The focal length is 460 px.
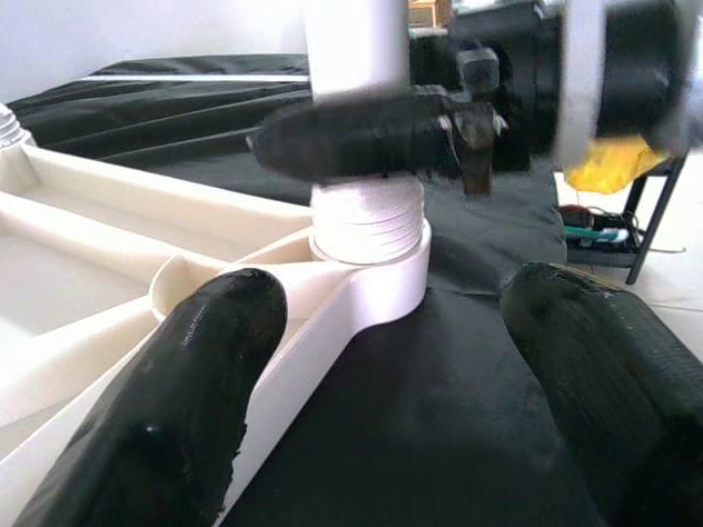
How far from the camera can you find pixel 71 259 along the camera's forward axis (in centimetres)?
23.1

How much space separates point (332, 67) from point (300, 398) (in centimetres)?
12.0

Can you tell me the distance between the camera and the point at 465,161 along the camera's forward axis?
0.465 feet

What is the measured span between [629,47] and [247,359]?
0.467 ft

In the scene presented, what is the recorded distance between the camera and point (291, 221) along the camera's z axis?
22.1 centimetres

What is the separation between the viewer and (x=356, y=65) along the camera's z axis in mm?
153

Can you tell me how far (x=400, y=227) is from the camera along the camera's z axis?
0.607 ft

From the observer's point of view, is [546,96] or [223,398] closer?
[223,398]

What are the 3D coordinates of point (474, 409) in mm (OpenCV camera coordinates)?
(45, 54, 165)

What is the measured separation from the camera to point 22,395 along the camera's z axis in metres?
0.148

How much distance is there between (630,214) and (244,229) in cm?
92.0

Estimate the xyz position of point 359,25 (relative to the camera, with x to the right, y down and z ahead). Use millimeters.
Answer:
(3, -77, 145)

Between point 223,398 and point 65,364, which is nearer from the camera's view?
point 223,398

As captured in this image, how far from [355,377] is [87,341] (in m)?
0.100

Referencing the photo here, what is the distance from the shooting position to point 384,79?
15.4cm

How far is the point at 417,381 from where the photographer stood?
179 millimetres

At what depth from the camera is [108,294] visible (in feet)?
0.684

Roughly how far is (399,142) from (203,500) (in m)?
0.108

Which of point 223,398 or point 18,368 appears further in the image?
point 18,368

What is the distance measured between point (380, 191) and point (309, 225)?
0.059 m

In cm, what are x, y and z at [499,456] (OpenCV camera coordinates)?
(5.0, 6.5, 15.0)
